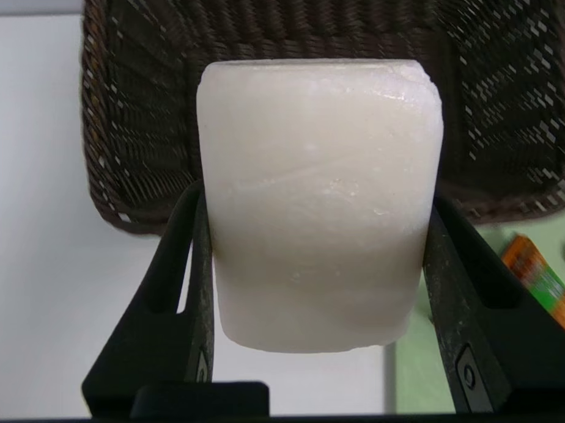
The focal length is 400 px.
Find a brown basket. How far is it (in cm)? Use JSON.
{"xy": [490, 36], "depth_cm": 28.8}
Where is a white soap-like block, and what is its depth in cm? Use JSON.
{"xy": [322, 127], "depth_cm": 10.1}
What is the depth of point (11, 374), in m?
0.34
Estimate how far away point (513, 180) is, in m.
0.26
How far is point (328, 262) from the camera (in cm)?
11.5
